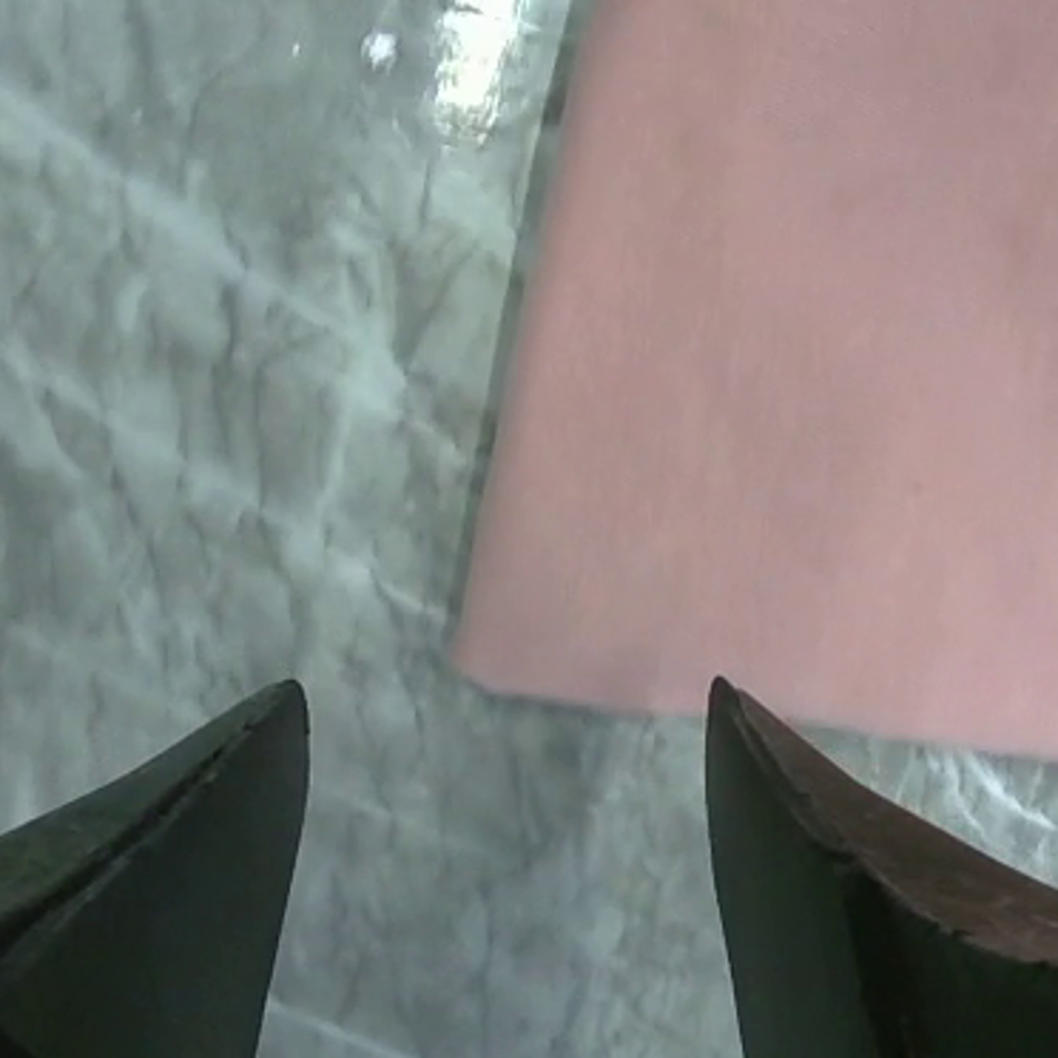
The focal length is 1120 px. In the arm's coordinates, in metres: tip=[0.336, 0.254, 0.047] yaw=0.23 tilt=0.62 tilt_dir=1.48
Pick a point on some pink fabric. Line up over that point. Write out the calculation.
Pink fabric: at (968, 382)
Going straight down, the gripper lands at: (464, 633)
Gap right in the image ≈ 0.085 m
Gap up in the image ≈ 0.038 m
Image right, in the arm's axes = (cos(yaw), sin(yaw)) = (cos(0.23), sin(0.23)) = (0.974, 0.228)
Image up, in the arm's axes = (-sin(yaw), cos(yaw)) = (-0.228, 0.974)
Move = gap right * image right + gap up * image up = 0.085 * (0.974, 0.228) + 0.038 * (-0.228, 0.974) = (0.074, 0.056) m
Target = tip + move = (0.336, 0.254) + (0.074, 0.056) = (0.410, 0.310) m
Length of the move = sqrt(0.074^2 + 0.056^2) = 0.093 m
Lined up before the move (within 0.02 m)? 0.093 >= 0.02, so no
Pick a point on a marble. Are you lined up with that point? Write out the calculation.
Marble: at (66, 246)
Going straight down, the gripper lands at: (464, 633)
Gap right in the image ≈ -0.054 m
Gap up in the image ≈ 0.061 m
Image right, in the arm's axes = (cos(yaw), sin(yaw)) = (cos(0.23), sin(0.23)) = (0.974, 0.228)
Image up, in the arm's axes = (-sin(yaw), cos(yaw)) = (-0.228, 0.974)
Move = gap right * image right + gap up * image up = -0.054 * (0.974, 0.228) + 0.061 * (-0.228, 0.974) = (-0.067, 0.047) m
Target = tip + move = (0.336, 0.254) + (-0.067, 0.047) = (0.269, 0.301) m
Length of the move = sqrt((-0.067)^2 + 0.047^2) = 0.082 m
Lined up (within 0.02 m)? 0.082 >= 0.02, so no
